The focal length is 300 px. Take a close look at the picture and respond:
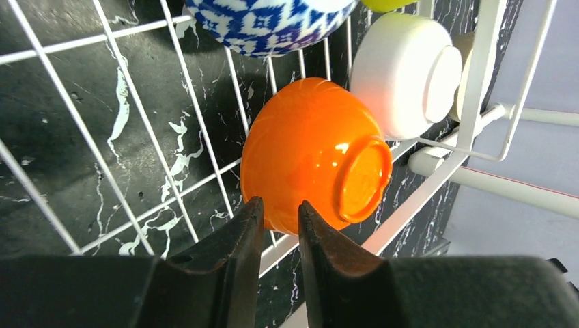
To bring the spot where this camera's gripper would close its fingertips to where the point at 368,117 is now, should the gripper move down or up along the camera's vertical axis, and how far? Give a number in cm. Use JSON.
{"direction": "up", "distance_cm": 4.8}

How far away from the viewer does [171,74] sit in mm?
185

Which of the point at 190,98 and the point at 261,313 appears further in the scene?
the point at 261,313

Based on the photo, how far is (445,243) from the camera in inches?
31.00

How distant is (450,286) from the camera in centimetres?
3.1

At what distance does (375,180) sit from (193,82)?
0.14m

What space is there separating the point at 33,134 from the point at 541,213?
858mm

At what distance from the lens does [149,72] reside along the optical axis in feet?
0.58

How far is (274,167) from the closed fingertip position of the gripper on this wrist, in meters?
0.03

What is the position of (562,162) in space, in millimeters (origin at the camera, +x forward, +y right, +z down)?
(614, 587, -8)

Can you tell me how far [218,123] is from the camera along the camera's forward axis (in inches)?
8.60

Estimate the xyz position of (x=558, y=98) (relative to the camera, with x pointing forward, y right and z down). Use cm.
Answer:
(62.2, 58.5, -14.7)

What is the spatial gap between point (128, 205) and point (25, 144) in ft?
0.21

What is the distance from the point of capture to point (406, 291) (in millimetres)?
32

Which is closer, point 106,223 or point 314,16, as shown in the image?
point 314,16

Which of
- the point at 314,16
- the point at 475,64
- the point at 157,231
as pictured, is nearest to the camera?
the point at 314,16

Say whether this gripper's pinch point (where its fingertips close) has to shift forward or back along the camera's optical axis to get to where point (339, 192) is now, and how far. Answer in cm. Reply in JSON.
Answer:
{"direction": "forward", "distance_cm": 1.9}

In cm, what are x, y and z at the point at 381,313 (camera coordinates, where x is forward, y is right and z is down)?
(4.0, 1.3, 2.0)

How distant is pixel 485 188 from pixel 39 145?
0.46 metres

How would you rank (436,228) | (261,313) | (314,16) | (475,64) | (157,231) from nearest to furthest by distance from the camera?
(314,16)
(157,231)
(475,64)
(261,313)
(436,228)

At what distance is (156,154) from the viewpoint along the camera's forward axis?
19.4 centimetres

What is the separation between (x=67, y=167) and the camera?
162mm

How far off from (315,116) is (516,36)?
2.440ft

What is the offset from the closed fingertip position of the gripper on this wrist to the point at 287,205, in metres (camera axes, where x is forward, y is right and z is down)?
(0.020, 0.004, 0.004)

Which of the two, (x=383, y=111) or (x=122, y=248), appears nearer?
(x=122, y=248)

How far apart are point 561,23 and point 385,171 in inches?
29.03

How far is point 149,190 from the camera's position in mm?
199
